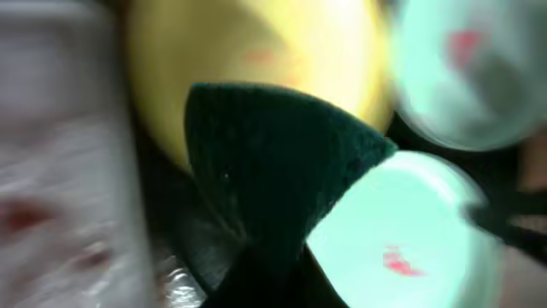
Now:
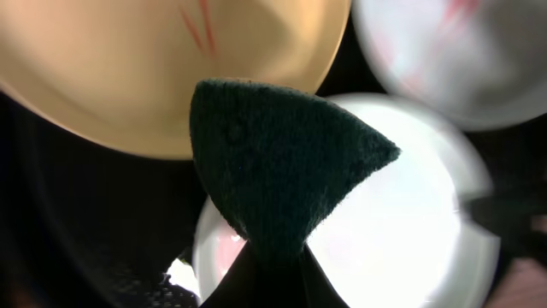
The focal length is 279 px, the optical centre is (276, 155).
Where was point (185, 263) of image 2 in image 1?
hidden
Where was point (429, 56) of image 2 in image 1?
[434, 97]
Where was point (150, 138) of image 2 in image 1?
hidden
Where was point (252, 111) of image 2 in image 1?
moved
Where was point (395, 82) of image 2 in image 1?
[412, 117]
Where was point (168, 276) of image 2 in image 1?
hidden
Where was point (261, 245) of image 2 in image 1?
on the gripper
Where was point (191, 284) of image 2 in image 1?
hidden
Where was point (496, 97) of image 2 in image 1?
[480, 125]
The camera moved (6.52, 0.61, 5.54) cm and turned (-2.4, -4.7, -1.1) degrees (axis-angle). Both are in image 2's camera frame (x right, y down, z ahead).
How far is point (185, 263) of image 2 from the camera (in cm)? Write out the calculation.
In image 1: hidden, so can't triangulate
Depth by eye ≈ 17.0 cm
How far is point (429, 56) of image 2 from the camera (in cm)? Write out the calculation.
In image 1: (434, 97)
Lens distortion: small
Corrected for the turn = (434, 97) rotated by (2.4, 4.7, 1.1) degrees = (469, 85)
Shift in x = 469 - 429 = 40 px
Pixels from centre = 469 - 276 = 193 px
Depth = (focal length · move right - pixels from centre · move ahead) / shift = (279 · 6.52 - 193 · 5.54) / 40 = (1819.08 - 1069.22) / 40 = 749.86 / 40 = 18.7 cm
